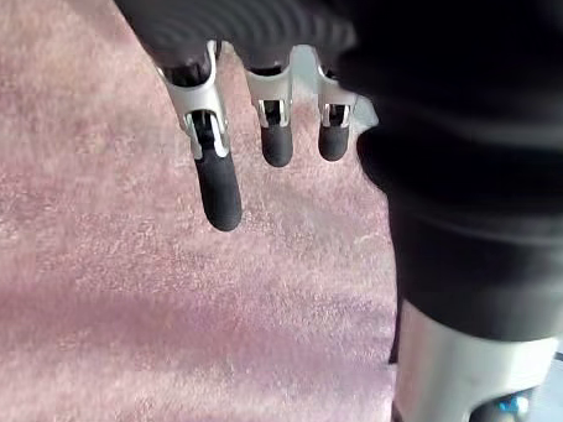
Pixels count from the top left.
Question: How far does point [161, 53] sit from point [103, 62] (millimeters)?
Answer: 94

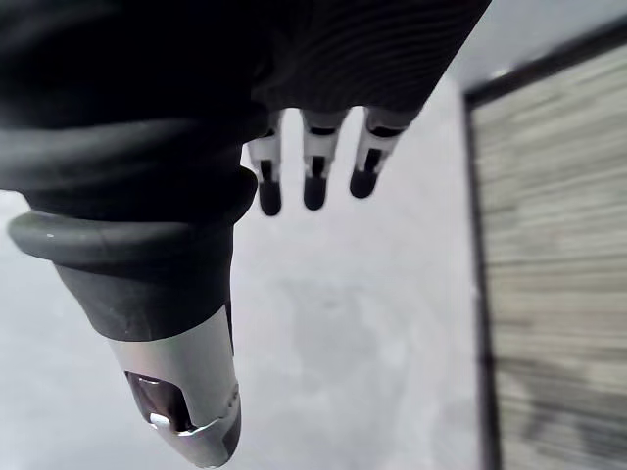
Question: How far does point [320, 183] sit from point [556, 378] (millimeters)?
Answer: 572

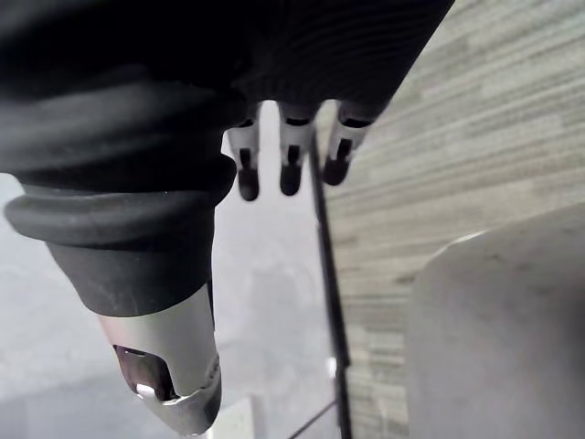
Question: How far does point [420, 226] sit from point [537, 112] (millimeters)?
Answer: 264

